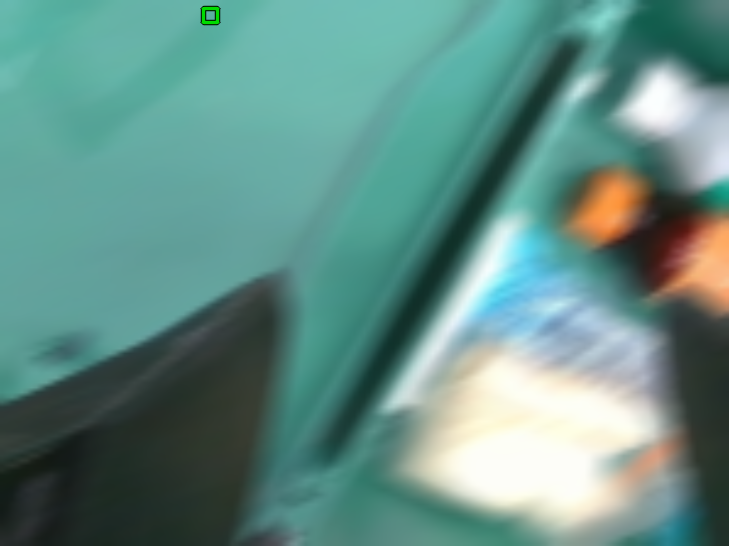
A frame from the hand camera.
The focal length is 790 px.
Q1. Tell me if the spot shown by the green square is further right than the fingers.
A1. no

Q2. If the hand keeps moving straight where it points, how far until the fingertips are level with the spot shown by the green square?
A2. The spot shown by the green square is 0.110 metres ahead.

